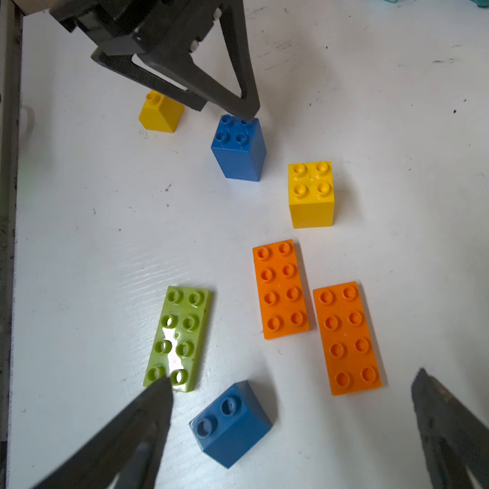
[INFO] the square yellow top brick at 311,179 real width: 3.2 cm
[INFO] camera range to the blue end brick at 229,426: 14.7 cm
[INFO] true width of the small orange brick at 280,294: 3.2 cm
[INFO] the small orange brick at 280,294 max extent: 6.3 cm
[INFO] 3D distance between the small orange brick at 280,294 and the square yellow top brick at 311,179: 8.1 cm
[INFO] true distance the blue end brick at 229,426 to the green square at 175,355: 6.7 cm
